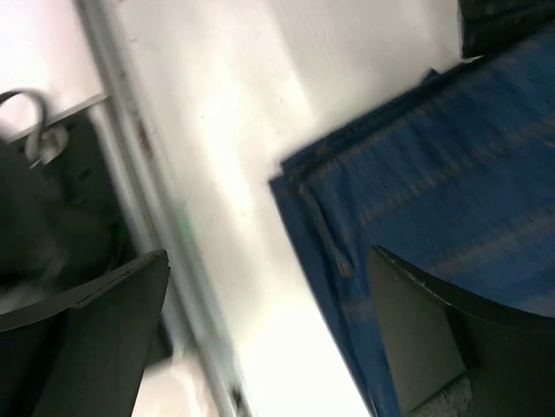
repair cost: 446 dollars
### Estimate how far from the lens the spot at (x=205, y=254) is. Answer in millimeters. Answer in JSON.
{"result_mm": 245}

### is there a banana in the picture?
no, there isn't

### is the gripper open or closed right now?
the gripper is open.

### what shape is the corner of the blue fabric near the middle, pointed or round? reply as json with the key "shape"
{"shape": "pointed"}

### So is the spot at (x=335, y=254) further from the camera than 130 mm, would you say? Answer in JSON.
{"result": true}

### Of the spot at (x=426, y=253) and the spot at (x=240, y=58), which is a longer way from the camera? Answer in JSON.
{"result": "spot at (x=240, y=58)"}

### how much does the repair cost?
446 dollars

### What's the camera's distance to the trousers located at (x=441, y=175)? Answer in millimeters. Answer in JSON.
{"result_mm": 222}

